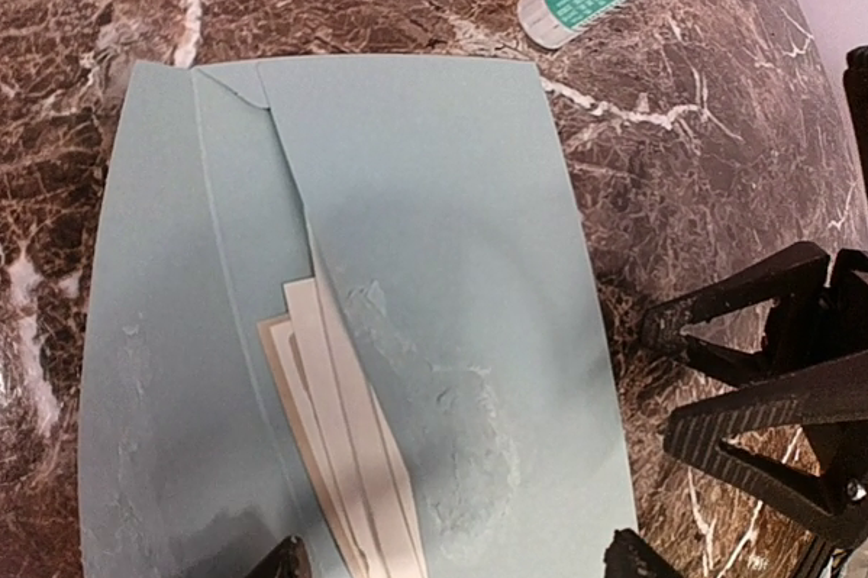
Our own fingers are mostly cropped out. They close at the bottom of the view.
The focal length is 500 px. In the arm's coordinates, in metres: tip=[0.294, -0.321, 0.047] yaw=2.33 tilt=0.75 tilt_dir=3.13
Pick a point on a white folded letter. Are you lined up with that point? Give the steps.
White folded letter: pixel (347, 442)
Spot straight below the gripper: (392, 518)
Error right in the image: about -0.011 m
Error up in the image: about 0.022 m
Image right, in the arm's axes = (cos(yaw), sin(yaw)) = (cos(2.33), sin(2.33)) = (-0.688, 0.725)
Image up, in the arm's axes = (-sin(yaw), cos(yaw)) = (-0.725, -0.688)
Move = error right * image right + error up * image up = -0.011 * (-0.688, 0.725) + 0.022 * (-0.725, -0.688) = (-0.008, -0.023) m
Target = tip + move = (0.294, -0.321) + (-0.008, -0.023) = (0.286, -0.344) m
Distance to move = sqrt((-0.008)^2 + (-0.023)^2) = 0.024 m
Lined up (within 0.02 m)? 0.024 >= 0.02, so no
